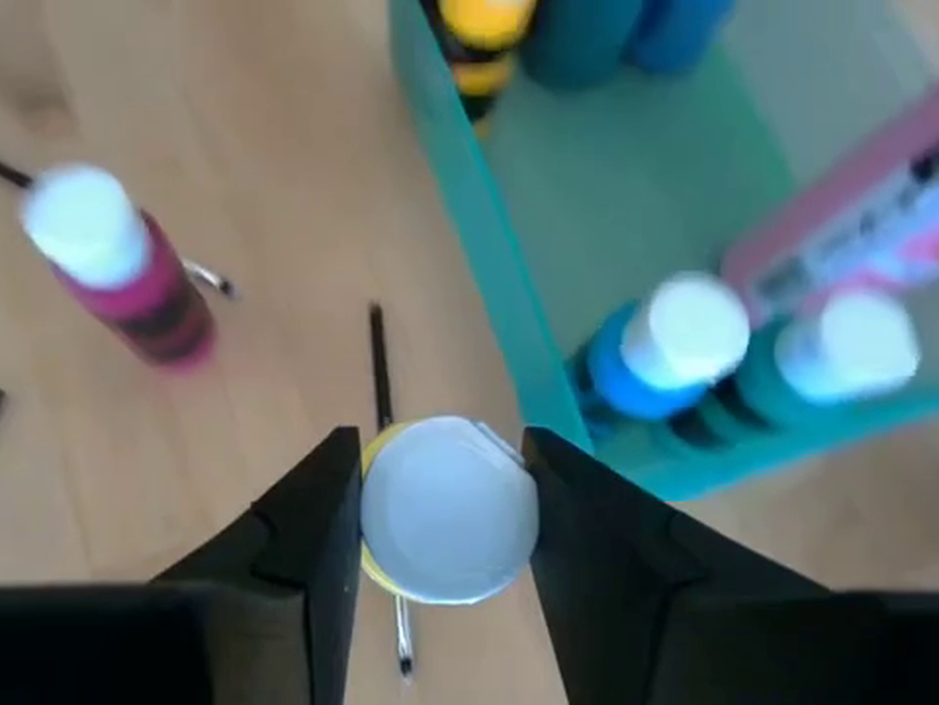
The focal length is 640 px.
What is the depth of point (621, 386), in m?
0.186
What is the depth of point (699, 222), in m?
0.291
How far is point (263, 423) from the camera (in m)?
0.252
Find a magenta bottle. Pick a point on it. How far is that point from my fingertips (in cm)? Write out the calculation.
Where the fingertips would meet: pixel (449, 456), depth ~ 10.9 cm
Magenta bottle: pixel (106, 247), depth ~ 16.7 cm
Forward = object depth - fingertip depth = 16.7 - 10.9 = 5.8 cm
Right of the fingertips ~ -8.5 cm
Down from the fingertips ~ -4.5 cm
Total distance = sqrt(forward**2 + right**2 + down**2) = sqrt(5.8**2 + (-8.5)**2 + (-4.5)**2) = 11.2 cm
